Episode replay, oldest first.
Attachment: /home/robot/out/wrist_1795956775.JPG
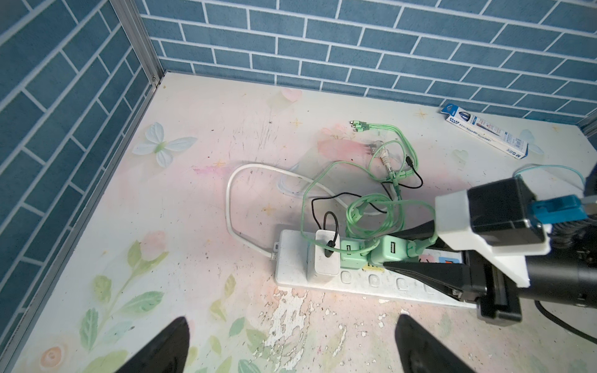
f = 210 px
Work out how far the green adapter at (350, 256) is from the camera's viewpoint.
0.274 meters
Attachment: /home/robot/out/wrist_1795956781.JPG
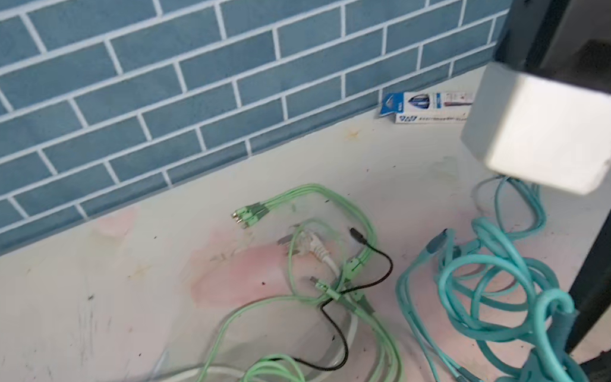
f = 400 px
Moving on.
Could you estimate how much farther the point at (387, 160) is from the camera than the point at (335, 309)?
0.153 meters
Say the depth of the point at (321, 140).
0.590 meters
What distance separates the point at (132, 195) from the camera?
0.574 meters
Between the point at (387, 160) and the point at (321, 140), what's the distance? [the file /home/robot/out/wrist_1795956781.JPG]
0.101 meters
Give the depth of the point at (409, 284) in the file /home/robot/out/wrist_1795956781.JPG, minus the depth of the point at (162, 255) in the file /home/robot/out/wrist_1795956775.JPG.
0.071 meters
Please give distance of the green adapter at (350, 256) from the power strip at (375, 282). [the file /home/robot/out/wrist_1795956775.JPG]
0.071 meters
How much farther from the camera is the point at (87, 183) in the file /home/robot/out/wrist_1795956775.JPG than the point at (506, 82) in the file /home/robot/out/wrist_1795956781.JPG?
0.301 meters
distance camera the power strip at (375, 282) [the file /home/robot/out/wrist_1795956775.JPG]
0.307 meters
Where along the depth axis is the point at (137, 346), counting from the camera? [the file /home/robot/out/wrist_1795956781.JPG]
0.381 meters
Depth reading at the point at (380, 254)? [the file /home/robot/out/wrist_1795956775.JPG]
0.235 meters
